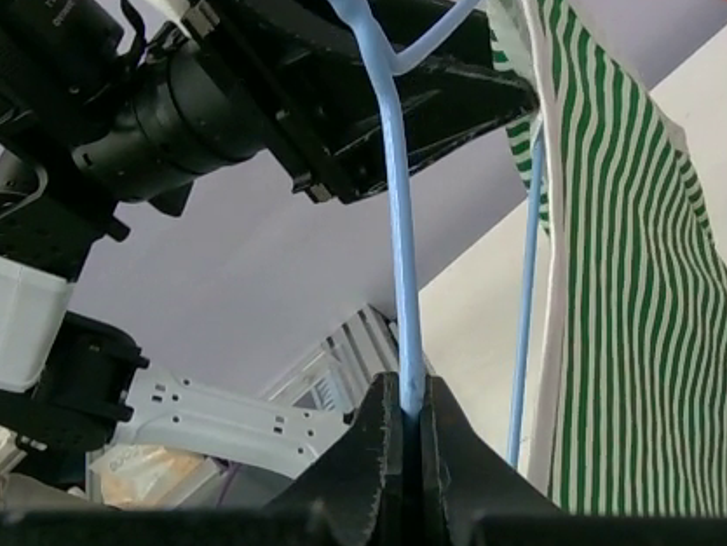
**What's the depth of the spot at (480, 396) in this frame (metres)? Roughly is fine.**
0.75 metres

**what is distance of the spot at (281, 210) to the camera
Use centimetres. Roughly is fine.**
84 centimetres

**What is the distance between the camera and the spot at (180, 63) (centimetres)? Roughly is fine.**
29 centimetres

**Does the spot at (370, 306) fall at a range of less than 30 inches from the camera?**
no

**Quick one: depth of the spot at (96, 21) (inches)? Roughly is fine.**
12 inches

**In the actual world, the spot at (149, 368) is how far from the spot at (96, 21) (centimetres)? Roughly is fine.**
35 centimetres

